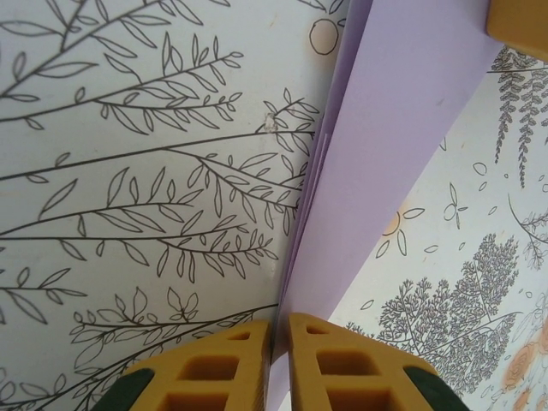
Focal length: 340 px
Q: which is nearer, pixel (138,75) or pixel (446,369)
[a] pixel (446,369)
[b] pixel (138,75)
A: b
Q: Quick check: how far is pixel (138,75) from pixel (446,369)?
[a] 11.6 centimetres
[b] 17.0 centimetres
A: b
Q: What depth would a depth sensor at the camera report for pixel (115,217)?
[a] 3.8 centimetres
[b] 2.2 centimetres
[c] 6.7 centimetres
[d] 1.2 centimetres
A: c
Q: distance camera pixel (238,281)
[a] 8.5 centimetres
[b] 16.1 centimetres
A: a
